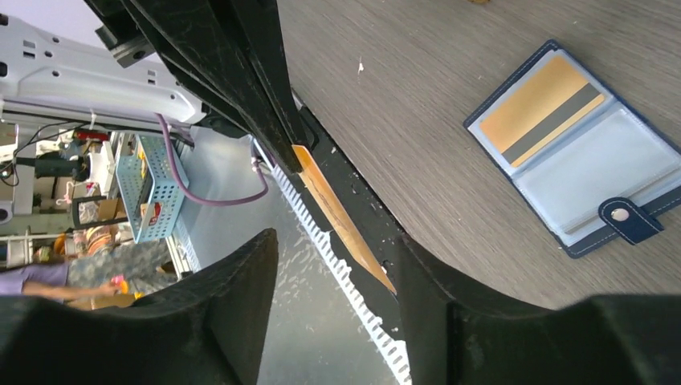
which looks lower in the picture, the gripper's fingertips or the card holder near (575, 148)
The gripper's fingertips.

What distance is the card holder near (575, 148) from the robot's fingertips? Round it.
About 24 cm.

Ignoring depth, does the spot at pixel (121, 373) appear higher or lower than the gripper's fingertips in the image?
Lower.

